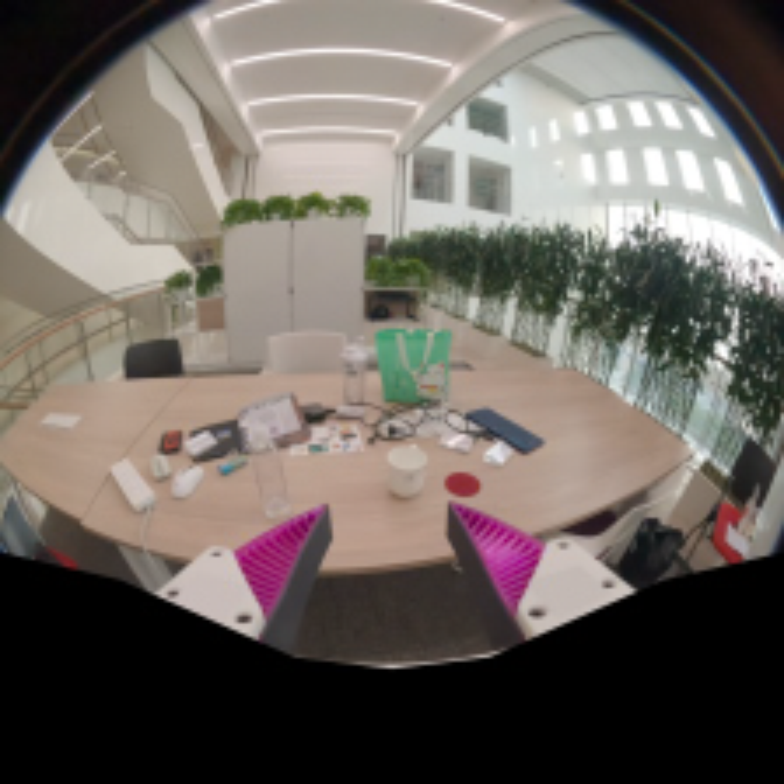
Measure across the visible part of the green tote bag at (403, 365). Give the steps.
True span ≈ 23.9 cm
Opposite edges: (379, 365), (446, 365)
Apparent span = 446 − 379 = 67 px
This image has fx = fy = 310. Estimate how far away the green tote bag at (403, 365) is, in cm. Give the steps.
Distance from the camera = focal length × true span ÷ apparent span = 310 × 23.9 ÷ 67 = 110.6 cm
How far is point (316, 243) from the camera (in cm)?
293.4
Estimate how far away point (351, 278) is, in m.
3.176
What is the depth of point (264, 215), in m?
2.732
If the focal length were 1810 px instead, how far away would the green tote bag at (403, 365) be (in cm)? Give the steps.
Distance from the camera = focal length × true span ÷ apparent span = 1810 × 23.9 ÷ 67 = 645.7 cm
